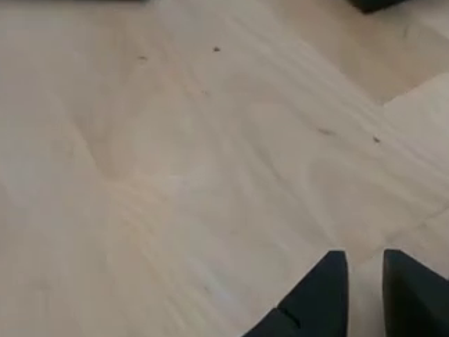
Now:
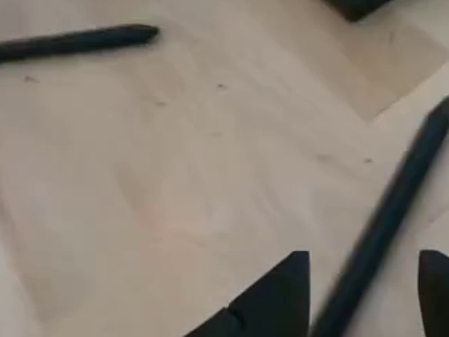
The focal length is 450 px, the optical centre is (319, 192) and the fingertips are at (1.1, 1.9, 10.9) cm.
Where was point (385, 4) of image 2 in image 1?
[400, 3]
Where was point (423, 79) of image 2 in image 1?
[438, 74]
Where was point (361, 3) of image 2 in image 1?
out of view
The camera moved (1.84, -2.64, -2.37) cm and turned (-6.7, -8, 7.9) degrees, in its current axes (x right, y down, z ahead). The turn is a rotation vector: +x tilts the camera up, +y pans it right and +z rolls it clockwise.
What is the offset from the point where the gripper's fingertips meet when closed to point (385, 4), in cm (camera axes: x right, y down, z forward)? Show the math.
Match in image 1: (400, 3)
Lens distortion: small
Without the rotation = (400, 3) rotated by (6.7, 8, -7.9) degrees = (440, -85)
Parallax in y = -85 - 4 = -89 px
Pixels from centre = -85 - 192 = -277 px
Depth = (focal length * move down - pixels from centre * move ahead) / parallax = (450 * (-2.64) - (-277) * (-2.37)) / (-89) = (-1188 - 656.49) / (-89) = -1844.49 / (-89) = 20.7 cm
Right of the camera = (x - centre x) * depth / focal length = (385 - 319) * 20.7 / 450 = 3.0 cm
Down from the camera = (y - centre y) * depth / focal length = (4 - 192) * 20.7 / 450 = -8.6 cm
Offset = (right, down, depth) - fingertips = (3.0, -8.6, 20.7) - (1.1, 1.9, 10.9) = (1.9, -10.5, 9.8) cm
Between the fingers? no
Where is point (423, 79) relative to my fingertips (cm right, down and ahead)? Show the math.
Match in image 1: (438, 74)
Lens distortion: small
Without the rotation = (438, 74) rotated by (6.7, 8, -7.9) degrees = (492, -13)
Parallax in y = -13 - 79 = -92 px
Pixels from centre = -13 - 192 = -205 px
Depth = (focal length * move down - pixels from centre * move ahead) / parallax = (450 * (-2.64) - (-205) * (-2.37)) / (-92) = (-1188 - 485.85) / (-92) = -1673.85 / (-92) = 18.2 cm
Right of the camera = (x - centre x) * depth / focal length = (423 - 319) * 18.2 / 450 = 4.2 cm
Down from the camera = (y - centre y) * depth / focal length = (79 - 192) * 18.2 / 450 = -4.6 cm
Offset = (right, down, depth) - fingertips = (4.2, -4.6, 18.2) - (1.1, 1.9, 10.9) = (3.1, -6.5, 7.3) cm
Between the fingers? no
